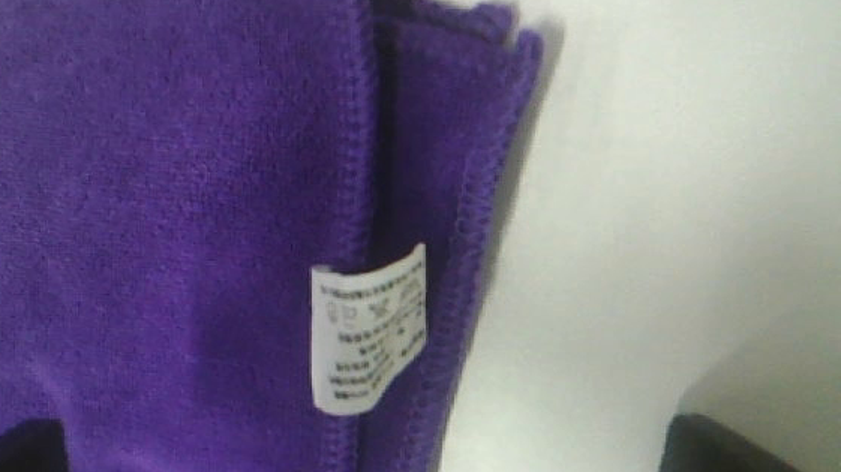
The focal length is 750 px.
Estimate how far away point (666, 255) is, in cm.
12.6
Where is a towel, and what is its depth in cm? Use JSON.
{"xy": [120, 288], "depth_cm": 16.2}
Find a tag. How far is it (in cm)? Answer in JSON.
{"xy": [369, 331], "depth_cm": 12.7}
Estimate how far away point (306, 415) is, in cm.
15.0
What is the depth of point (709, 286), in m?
0.12
